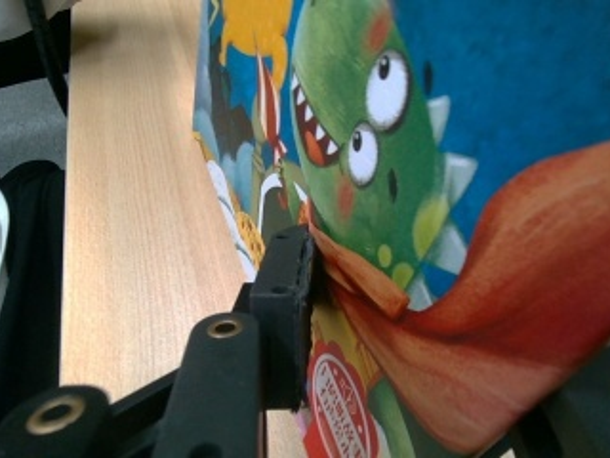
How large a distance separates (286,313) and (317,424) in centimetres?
5.3

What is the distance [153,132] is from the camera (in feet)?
0.836

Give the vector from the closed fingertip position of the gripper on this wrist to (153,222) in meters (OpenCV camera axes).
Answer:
(-0.090, -0.010, 0.097)

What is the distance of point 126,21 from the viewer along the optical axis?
35.7 centimetres

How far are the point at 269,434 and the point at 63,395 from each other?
0.325 ft

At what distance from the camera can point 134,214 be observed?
0.697ft

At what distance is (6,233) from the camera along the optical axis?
280mm

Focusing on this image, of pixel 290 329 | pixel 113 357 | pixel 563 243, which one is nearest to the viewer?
pixel 563 243

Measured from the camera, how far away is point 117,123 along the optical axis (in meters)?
0.264

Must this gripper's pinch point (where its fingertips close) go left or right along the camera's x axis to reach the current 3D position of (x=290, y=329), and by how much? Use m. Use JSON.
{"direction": "left", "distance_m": 0.019}

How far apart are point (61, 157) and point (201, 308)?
124.2 cm

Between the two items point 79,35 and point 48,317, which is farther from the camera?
point 79,35

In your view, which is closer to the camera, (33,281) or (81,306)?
(81,306)

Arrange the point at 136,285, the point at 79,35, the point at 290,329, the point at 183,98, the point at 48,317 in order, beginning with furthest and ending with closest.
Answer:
the point at 79,35 → the point at 183,98 → the point at 48,317 → the point at 136,285 → the point at 290,329

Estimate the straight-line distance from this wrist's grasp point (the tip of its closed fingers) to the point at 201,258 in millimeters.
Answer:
102

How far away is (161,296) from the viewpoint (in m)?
0.180

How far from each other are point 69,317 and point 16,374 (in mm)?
76

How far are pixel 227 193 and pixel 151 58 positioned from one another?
7.11 inches

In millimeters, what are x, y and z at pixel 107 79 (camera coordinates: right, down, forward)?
(-138, -105, 299)

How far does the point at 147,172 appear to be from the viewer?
0.232 metres

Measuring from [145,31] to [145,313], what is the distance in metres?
0.264

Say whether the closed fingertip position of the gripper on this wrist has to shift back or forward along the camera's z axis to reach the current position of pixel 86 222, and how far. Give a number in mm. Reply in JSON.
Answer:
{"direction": "forward", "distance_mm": 101}

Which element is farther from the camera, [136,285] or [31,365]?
[31,365]

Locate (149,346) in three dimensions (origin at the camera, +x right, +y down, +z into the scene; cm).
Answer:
(-6.0, 4.6, 16.6)

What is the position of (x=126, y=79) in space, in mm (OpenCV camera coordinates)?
(-124, -105, 297)

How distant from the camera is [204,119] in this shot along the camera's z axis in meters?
0.213

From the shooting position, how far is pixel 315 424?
113 millimetres
